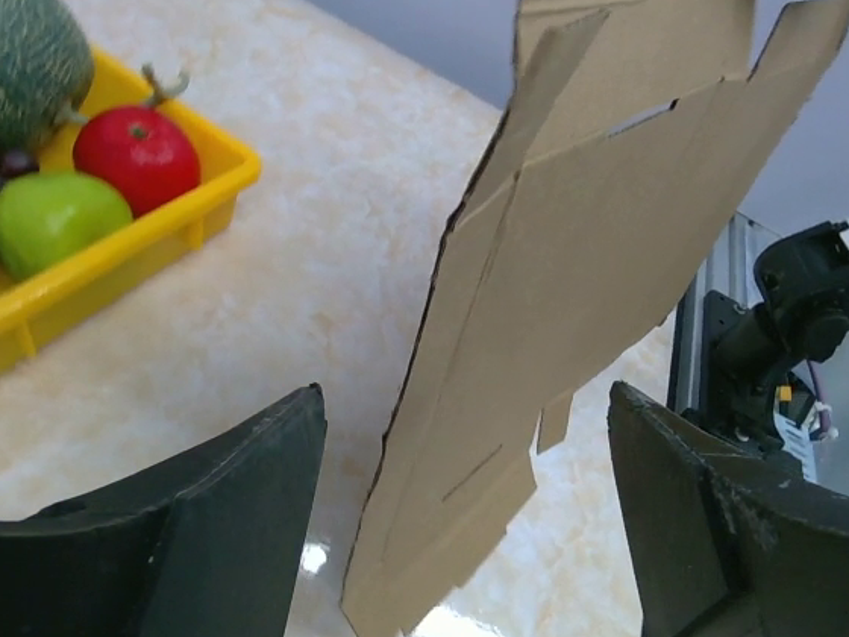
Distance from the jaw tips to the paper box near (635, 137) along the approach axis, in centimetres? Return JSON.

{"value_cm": 7.6}

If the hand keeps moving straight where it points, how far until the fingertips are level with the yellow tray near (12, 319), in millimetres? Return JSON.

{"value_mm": 101}

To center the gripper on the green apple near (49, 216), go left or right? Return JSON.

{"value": "left"}

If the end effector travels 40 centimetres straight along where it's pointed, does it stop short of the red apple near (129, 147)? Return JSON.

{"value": false}

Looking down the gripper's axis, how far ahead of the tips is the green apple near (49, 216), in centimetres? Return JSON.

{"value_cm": 16.6}

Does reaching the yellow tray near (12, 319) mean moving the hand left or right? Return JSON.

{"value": "left"}

